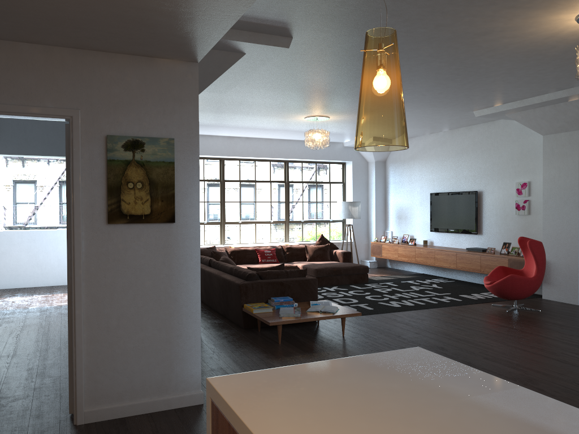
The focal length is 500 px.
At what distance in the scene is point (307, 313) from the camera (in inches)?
219

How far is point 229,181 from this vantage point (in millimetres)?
11158

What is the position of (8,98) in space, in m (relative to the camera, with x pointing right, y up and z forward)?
(-1.77, 0.75, 3.16)

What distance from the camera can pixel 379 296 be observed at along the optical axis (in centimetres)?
802

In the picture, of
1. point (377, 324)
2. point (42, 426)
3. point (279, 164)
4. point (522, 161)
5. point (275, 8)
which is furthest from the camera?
point (279, 164)

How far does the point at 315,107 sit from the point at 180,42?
186 inches

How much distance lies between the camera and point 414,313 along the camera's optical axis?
22.2ft

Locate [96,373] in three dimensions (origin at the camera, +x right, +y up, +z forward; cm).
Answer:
(-131, -106, 340)

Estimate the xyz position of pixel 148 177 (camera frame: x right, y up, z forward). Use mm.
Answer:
(-978, 278, 3492)

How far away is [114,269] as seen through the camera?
3.43 m

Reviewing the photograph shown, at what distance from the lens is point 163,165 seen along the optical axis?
3.53 m

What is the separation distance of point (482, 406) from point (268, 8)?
335 cm

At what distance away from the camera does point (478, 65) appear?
18.0ft

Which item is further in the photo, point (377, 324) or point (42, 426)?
point (377, 324)

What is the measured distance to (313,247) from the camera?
10328 mm

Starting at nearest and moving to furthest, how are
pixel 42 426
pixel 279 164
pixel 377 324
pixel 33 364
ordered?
pixel 42 426 < pixel 33 364 < pixel 377 324 < pixel 279 164

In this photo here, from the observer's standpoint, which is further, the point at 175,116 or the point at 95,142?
the point at 175,116

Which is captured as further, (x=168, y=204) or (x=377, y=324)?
(x=377, y=324)

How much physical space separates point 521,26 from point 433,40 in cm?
74

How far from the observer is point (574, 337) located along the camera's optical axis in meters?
5.52

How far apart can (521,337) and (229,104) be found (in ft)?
16.4

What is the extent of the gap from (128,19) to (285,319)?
11.2 feet

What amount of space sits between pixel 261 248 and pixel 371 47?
8.88m
